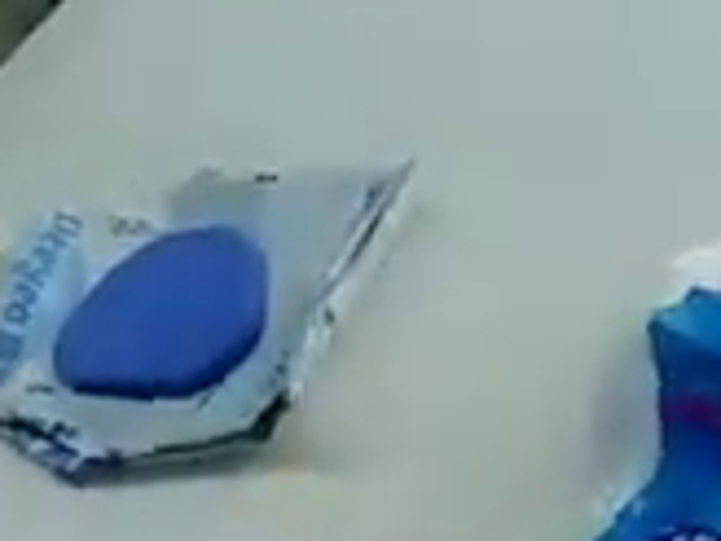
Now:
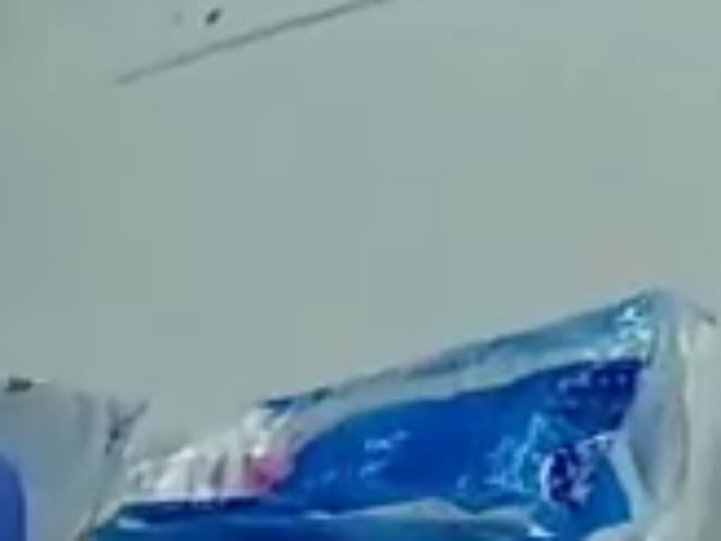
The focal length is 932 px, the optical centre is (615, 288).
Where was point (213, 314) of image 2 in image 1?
[432, 149]
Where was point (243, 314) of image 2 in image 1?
[463, 148]
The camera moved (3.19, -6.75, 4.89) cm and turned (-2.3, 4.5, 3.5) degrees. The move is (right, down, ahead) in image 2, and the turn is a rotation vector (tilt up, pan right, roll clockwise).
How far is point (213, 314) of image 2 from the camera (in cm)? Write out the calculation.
In image 1: (432, 149)
Lens distortion: too large to triangulate
Estimated depth: about 27.8 cm
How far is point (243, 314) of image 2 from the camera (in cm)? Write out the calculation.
In image 1: (463, 148)
Lens distortion: too large to triangulate
Estimated depth: about 27.4 cm
